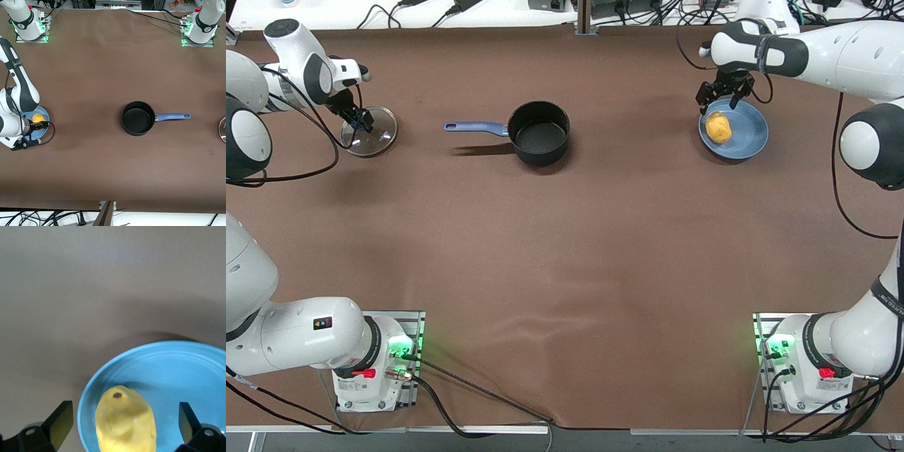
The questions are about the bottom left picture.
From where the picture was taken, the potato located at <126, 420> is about 14.8 centimetres away.
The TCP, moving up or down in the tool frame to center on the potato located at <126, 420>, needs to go 0.4 centimetres down.
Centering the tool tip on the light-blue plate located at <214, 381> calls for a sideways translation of 8.7 centimetres right.
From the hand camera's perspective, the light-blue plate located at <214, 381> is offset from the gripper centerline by 1.4 centimetres up.
